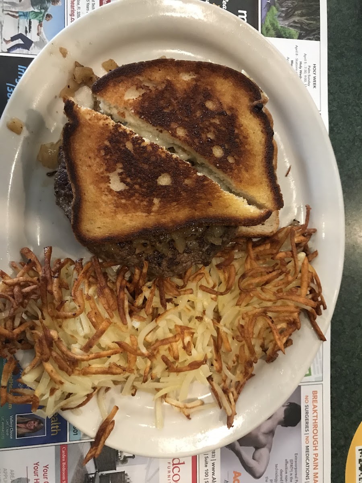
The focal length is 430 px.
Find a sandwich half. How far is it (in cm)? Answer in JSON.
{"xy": [142, 197], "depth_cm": 28.1}
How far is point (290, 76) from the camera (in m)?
0.313
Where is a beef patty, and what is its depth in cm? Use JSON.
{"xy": [154, 246], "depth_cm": 28.6}
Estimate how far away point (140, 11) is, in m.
0.295
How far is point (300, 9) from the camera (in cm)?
35.5
